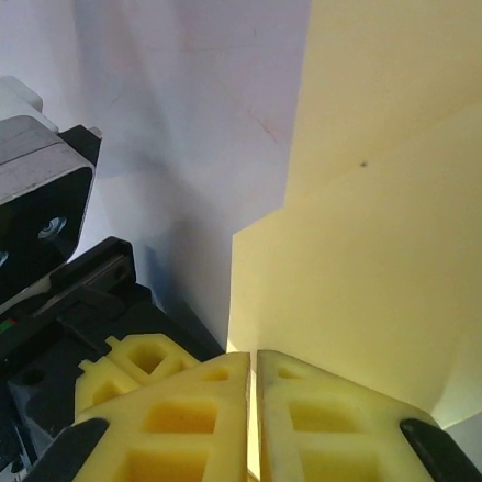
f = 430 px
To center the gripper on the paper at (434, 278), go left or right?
right
